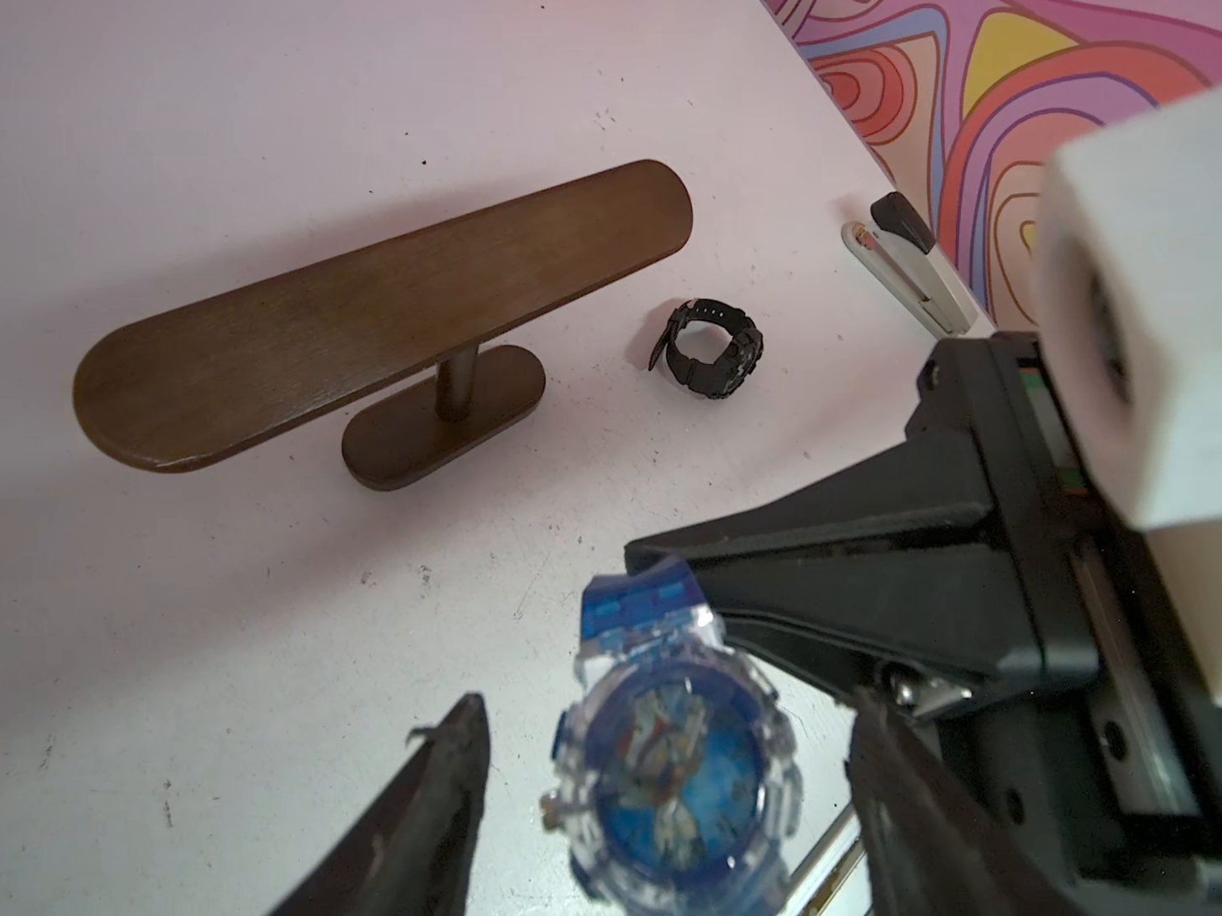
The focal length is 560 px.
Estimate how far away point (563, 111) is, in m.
0.499
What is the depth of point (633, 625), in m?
0.103
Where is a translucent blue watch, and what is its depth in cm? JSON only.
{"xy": [671, 768], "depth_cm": 9.1}
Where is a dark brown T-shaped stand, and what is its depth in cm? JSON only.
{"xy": [381, 314], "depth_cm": 20.5}
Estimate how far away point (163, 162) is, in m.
0.352
